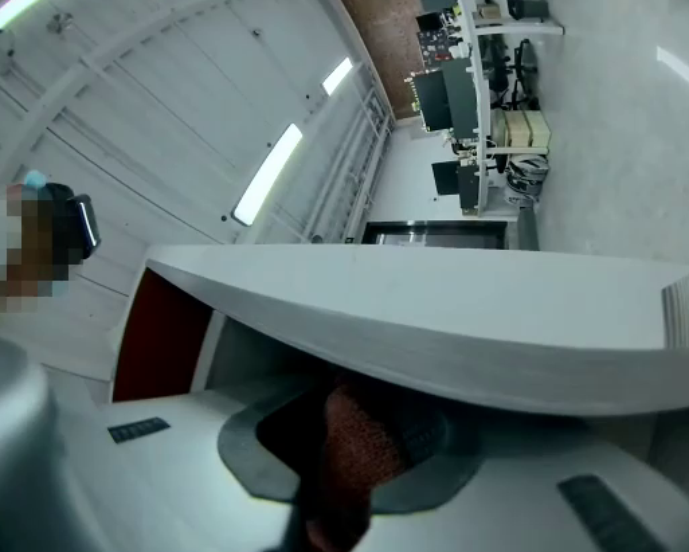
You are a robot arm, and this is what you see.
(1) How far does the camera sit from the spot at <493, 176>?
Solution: Estimated at 2.49 m.
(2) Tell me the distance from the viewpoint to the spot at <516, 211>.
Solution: Somewhere near 2.42 m.
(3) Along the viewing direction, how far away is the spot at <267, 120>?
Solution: That's 1.95 m.
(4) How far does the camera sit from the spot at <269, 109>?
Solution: 1.92 m.
